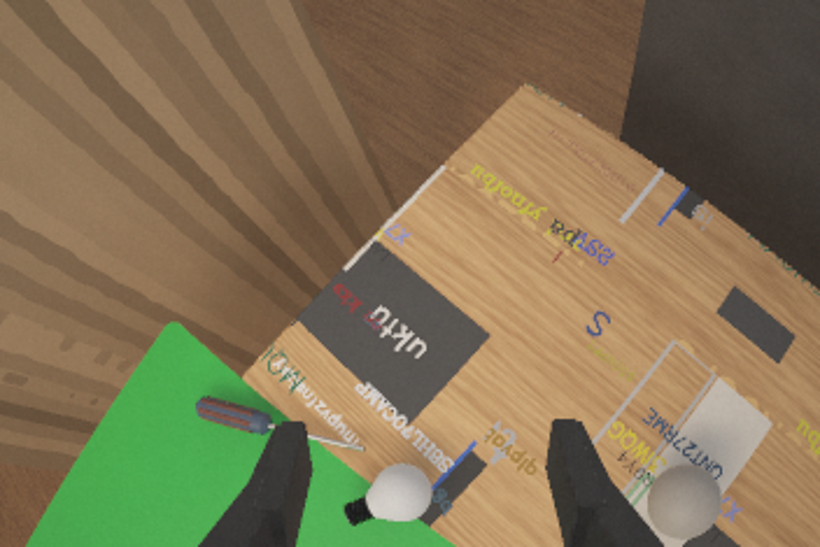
How far in the gripper's pointing direction does the bulb at x=392, y=496 lie beyond the fingertips (cm)? Number only.
Answer: 9.3
In the left-right direction, how far is the bulb at x=392, y=496 from the fingers (cm)? Number only. Positive means left.
Answer: 1.7
Determine whether the ball at x=683, y=501 is within 7.8 cm of the end-effector fingertips.
Answer: No
Compute the up-down displacement of the bulb at x=392, y=496 from the gripper's pointing axis in the tool frame. In cm, please. Number only. Positive means up.
Answer: -10.9
How far must the arm move sideways so the gripper is aligned with the screwdriver at x=252, y=420 (cm)? Number only. Count left as positive.
Answer: 10.2
Am I, at my fingertips, closer than 10 cm to the point at x=553, y=166?
Answer: No
